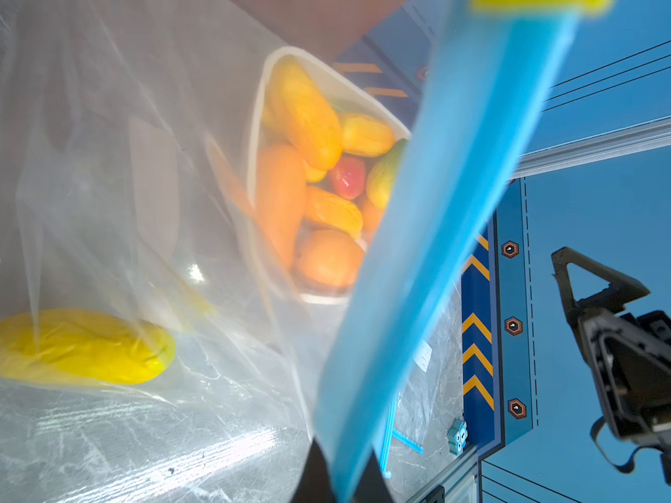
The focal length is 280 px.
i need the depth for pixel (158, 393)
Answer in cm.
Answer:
roughly 28.4 centimeters
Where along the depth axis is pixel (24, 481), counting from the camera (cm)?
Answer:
roughly 22.4 centimeters
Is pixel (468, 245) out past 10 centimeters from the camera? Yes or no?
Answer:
no
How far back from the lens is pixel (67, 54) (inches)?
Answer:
roughly 9.9 inches
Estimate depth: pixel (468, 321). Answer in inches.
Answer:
roughly 33.4 inches
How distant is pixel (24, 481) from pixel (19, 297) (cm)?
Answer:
roughly 13.2 centimeters
